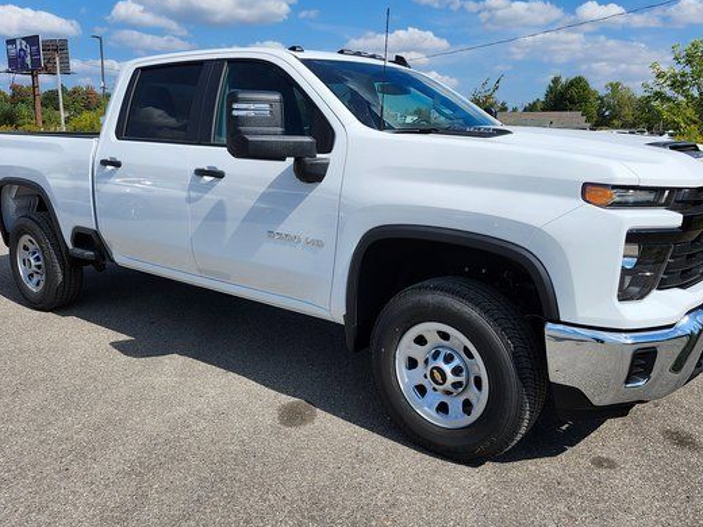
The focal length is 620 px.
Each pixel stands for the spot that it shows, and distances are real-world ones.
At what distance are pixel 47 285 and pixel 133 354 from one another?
1.28 meters

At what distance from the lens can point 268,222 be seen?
3.41 m

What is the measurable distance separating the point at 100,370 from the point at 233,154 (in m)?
1.90

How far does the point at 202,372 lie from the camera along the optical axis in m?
4.02

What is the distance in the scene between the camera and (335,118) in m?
3.17

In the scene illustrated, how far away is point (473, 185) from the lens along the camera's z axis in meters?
2.68

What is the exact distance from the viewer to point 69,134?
5111 mm

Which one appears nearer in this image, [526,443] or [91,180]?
[526,443]

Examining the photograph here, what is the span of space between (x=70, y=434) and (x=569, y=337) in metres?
2.51

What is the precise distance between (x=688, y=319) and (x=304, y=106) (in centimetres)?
216

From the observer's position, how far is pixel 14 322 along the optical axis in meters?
4.99

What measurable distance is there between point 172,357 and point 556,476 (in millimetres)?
2601

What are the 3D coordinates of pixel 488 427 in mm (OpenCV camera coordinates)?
(621, 742, 2794)

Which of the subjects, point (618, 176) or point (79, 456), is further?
point (79, 456)

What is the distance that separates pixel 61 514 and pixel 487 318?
1.96 metres

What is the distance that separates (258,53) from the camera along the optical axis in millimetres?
3640

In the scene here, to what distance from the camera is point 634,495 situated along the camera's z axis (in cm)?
272

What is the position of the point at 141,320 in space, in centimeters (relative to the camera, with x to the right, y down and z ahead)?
(-168, 46, 501)

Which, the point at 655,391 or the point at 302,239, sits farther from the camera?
the point at 302,239

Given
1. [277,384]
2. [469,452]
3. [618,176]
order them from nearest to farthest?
[618,176]
[469,452]
[277,384]

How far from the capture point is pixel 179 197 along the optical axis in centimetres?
385

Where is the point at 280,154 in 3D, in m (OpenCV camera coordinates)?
(-0.34, -0.52, 2.96)

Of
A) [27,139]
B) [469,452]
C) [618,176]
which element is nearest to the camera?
[618,176]
